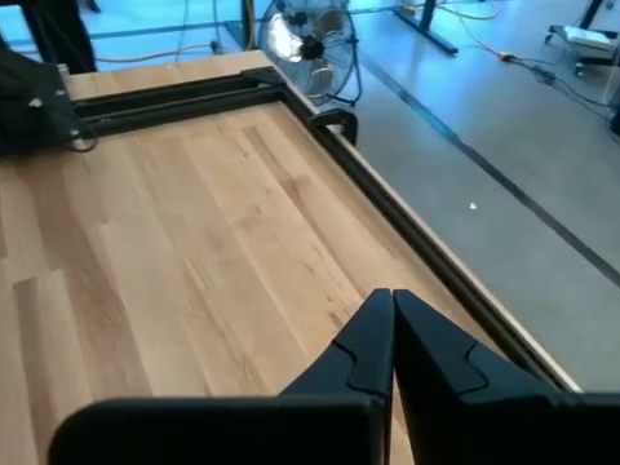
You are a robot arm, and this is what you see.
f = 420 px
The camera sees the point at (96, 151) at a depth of 60.5 cm.
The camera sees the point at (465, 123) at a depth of 238.8 cm.
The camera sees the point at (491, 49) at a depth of 310.9 cm.
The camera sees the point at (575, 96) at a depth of 271.4 cm.
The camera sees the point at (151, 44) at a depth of 270.3 cm.
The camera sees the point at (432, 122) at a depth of 236.1 cm.
